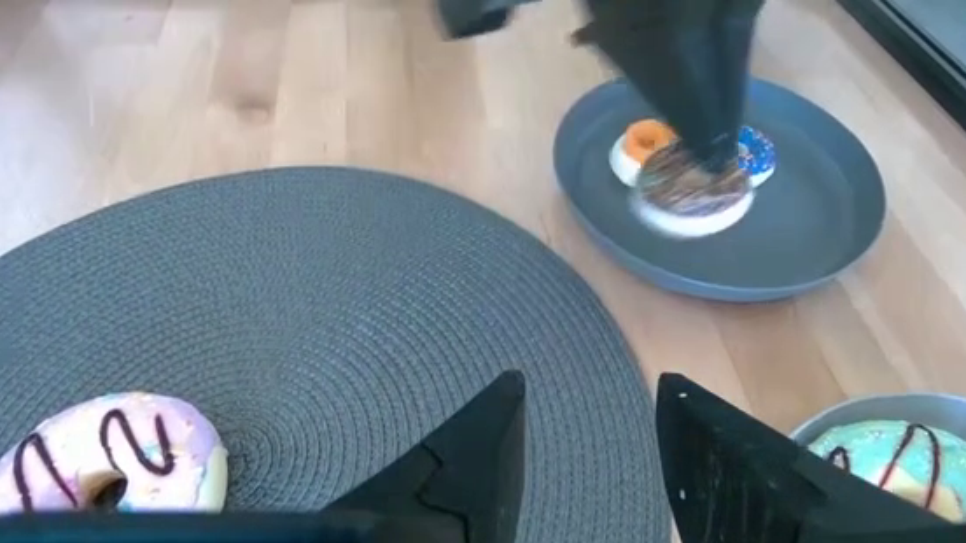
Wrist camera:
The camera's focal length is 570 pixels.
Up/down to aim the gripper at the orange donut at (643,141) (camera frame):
up
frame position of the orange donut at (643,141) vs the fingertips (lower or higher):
higher
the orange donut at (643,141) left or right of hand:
right
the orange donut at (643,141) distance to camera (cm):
33.6
